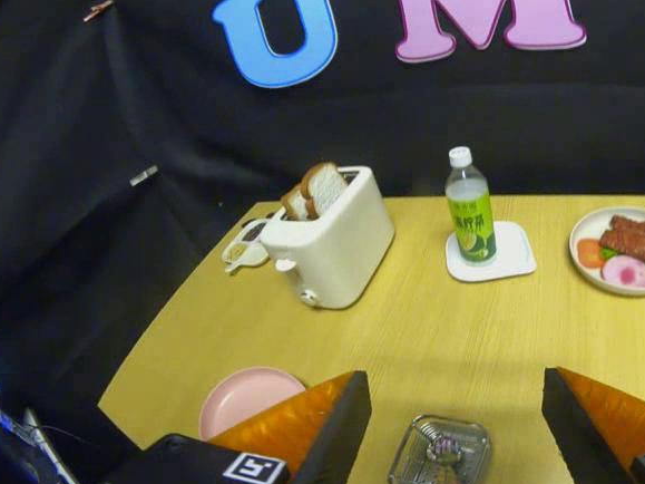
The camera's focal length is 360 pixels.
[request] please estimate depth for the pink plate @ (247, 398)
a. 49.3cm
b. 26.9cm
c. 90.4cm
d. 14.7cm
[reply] a
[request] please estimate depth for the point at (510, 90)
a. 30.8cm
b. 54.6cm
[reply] b
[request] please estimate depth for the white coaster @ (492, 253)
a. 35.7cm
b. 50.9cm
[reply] b
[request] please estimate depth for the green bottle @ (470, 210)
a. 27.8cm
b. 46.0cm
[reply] b
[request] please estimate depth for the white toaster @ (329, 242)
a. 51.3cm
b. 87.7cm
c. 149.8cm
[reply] a
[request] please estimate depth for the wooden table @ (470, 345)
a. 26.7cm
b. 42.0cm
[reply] b
